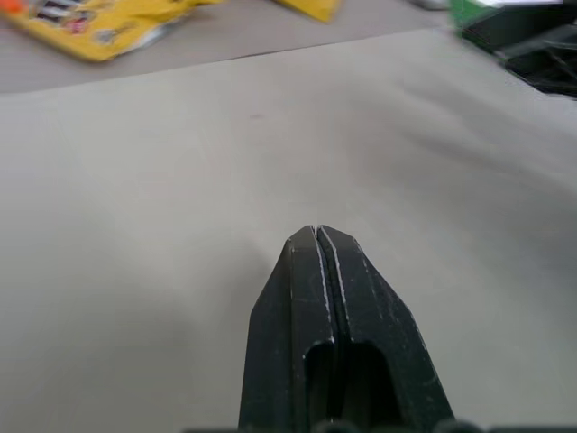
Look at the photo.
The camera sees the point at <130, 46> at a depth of 22.9 cm.
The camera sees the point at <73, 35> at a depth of 20.6 cm.
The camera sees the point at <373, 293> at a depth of 6.6 cm.
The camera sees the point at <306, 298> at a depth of 6.4 cm.
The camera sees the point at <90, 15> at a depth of 21.7 cm.
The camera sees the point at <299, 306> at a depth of 6.2 cm.
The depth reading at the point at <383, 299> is 6.5 cm.
